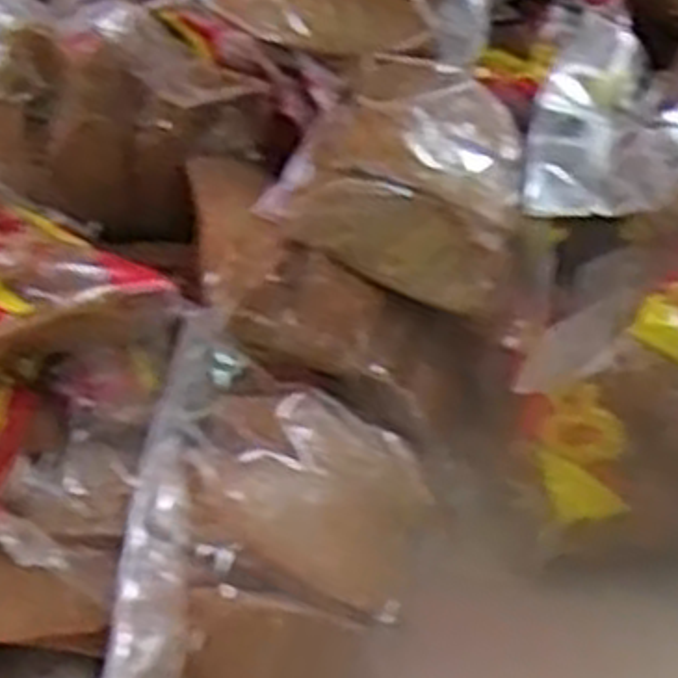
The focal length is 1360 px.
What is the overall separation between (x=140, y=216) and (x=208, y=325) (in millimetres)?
102

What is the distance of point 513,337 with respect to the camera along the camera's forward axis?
529 mm

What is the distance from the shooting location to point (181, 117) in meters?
0.553

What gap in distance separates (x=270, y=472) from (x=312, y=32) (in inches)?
6.98

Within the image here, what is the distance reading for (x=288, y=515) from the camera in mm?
448

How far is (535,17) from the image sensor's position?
62.5 cm

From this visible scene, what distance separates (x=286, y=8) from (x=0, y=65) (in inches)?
4.66

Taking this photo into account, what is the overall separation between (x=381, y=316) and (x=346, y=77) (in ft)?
0.315

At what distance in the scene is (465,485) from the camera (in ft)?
1.728

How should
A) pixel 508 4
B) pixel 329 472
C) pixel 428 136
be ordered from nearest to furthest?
pixel 329 472, pixel 428 136, pixel 508 4

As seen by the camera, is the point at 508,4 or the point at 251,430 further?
the point at 508,4

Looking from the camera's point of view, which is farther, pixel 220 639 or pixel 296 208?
pixel 296 208

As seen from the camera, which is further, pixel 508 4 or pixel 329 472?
pixel 508 4

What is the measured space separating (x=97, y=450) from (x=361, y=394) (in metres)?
0.103

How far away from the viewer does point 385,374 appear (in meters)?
0.506

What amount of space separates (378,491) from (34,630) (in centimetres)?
12.6

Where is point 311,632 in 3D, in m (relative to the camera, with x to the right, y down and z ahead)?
(-0.009, 0.096, 0.440)

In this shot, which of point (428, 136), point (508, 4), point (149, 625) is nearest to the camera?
point (149, 625)

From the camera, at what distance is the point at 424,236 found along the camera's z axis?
50.7cm

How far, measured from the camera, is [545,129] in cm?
56.7

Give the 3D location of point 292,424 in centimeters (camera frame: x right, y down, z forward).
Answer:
(-1.6, 3.0, 47.3)

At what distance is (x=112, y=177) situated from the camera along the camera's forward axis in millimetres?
548

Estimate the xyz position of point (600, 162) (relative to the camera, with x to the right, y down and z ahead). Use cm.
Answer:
(10.3, -7.0, 53.8)
